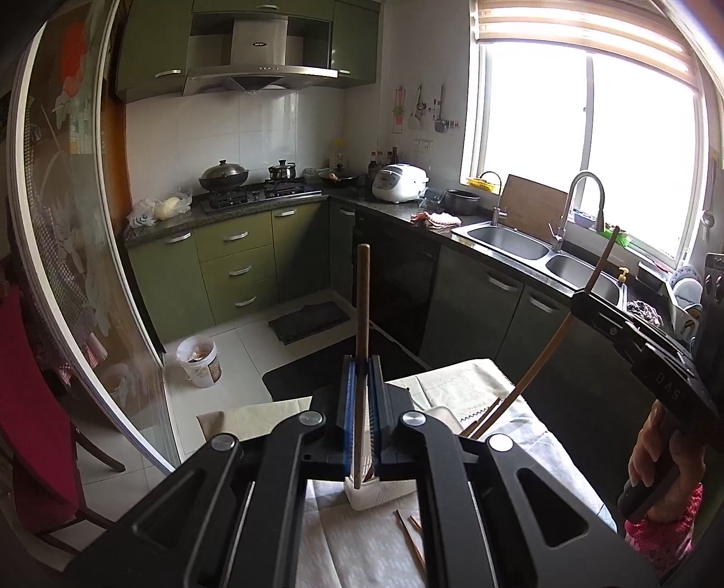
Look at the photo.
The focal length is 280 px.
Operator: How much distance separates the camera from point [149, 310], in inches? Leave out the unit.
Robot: 50.1
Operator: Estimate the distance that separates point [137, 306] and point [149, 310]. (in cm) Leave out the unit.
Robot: 13.4
